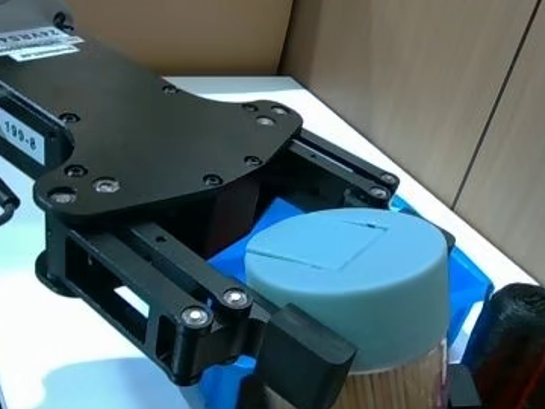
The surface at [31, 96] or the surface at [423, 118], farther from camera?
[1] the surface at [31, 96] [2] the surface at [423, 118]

2

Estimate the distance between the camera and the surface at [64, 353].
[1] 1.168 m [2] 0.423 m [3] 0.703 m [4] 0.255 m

2

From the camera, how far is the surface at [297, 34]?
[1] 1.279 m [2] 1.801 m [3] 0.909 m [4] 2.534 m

3

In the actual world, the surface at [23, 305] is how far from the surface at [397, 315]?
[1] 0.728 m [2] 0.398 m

2

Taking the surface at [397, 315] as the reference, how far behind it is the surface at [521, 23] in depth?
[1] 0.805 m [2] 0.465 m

2

